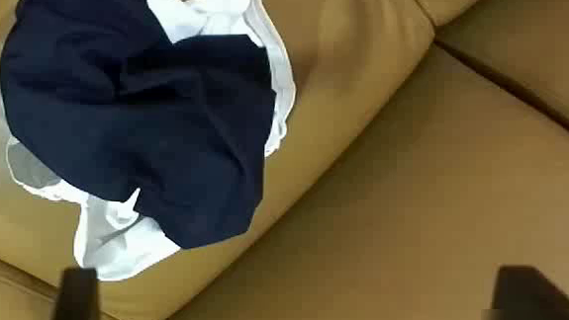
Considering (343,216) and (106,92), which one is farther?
(343,216)

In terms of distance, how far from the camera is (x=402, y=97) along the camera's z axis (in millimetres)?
994

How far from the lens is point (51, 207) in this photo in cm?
84.8

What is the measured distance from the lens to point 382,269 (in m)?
0.91

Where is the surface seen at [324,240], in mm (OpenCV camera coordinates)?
(50, 108, 979)

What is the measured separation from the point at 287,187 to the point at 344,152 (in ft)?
0.30

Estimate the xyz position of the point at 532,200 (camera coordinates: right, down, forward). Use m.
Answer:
(0.261, 0.047, 0.833)

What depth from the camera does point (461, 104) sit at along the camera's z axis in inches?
36.77

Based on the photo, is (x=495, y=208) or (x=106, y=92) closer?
(x=106, y=92)

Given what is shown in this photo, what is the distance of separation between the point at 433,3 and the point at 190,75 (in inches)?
17.83

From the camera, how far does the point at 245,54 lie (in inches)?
25.78

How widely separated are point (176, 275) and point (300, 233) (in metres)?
0.18

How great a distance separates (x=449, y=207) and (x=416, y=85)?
0.599 ft

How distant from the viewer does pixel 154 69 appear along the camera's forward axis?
0.60m

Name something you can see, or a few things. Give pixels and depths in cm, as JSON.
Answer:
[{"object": "white cloth", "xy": [224, 5], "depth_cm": 75.0}]

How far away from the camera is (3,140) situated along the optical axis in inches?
30.93

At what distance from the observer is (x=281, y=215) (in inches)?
40.77
